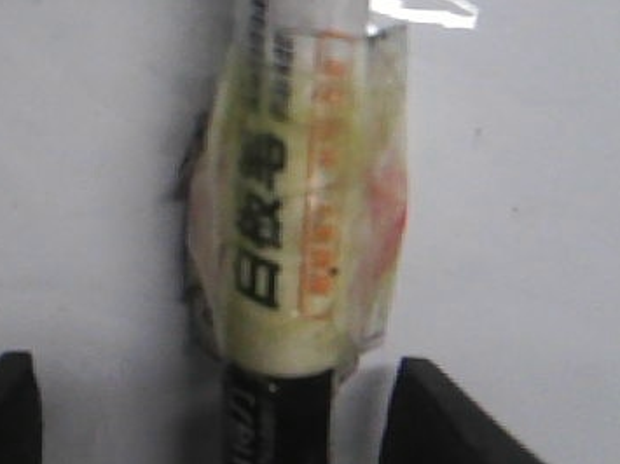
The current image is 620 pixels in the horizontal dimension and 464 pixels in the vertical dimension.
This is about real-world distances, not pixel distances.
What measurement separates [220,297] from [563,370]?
6.9 cm

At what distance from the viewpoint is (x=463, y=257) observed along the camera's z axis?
0.421ft

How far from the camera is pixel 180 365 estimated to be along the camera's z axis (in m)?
0.120

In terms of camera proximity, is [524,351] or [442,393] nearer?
[442,393]

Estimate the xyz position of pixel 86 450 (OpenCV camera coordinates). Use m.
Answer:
(-0.031, 0.031, 0.121)

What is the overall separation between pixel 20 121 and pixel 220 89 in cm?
3.0

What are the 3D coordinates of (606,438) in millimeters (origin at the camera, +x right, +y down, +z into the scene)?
(47, 33, 148)

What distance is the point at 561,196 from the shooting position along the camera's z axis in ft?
0.426

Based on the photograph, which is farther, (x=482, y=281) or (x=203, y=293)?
(x=482, y=281)

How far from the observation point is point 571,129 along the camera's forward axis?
0.126m

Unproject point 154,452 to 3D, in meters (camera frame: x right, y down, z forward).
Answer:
(-0.022, 0.031, 0.123)

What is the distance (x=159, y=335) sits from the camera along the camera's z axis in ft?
0.388

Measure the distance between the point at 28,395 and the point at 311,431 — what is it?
0.110ft

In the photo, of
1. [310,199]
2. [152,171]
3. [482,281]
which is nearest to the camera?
[310,199]

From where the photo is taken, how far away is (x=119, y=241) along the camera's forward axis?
0.371 feet

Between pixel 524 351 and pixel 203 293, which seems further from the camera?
pixel 524 351

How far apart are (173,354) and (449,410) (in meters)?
0.039

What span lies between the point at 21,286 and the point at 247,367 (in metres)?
0.037

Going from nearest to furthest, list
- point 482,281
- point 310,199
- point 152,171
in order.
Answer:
point 310,199 → point 152,171 → point 482,281

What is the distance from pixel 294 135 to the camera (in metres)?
0.086

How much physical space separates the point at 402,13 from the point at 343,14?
0.030 meters

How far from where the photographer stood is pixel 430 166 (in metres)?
0.122

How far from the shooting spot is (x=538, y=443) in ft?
0.472
